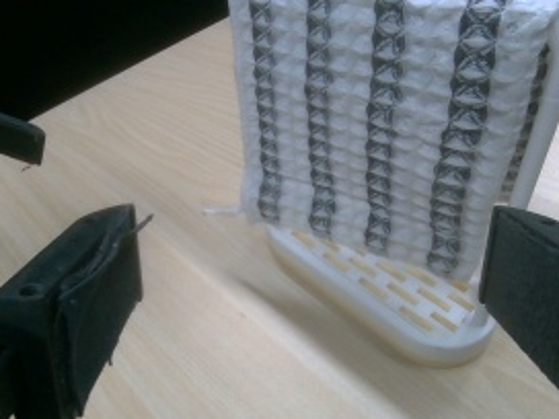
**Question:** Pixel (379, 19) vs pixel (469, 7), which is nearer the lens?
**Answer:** pixel (469, 7)

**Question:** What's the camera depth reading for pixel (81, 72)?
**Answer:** 41.0 inches

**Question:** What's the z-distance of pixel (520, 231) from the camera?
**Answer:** 3.4 inches

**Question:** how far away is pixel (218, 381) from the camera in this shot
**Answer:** 10.5 inches

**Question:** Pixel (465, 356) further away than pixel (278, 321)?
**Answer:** no

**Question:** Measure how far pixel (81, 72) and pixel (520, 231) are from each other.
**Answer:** 44.7 inches

